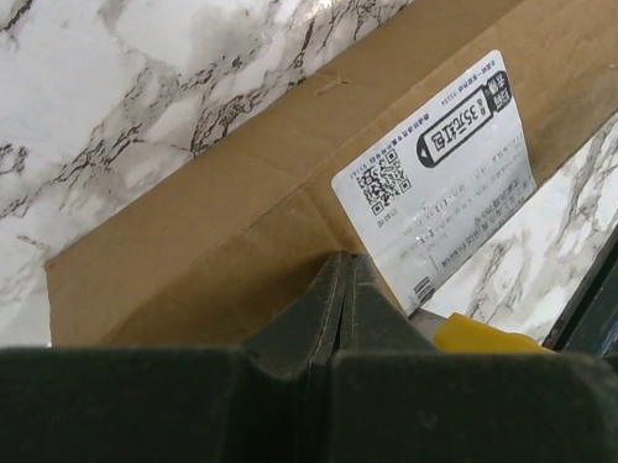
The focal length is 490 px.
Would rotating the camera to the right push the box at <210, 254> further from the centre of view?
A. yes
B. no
A
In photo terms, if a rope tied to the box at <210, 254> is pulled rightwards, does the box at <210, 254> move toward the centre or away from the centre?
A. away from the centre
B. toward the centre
B
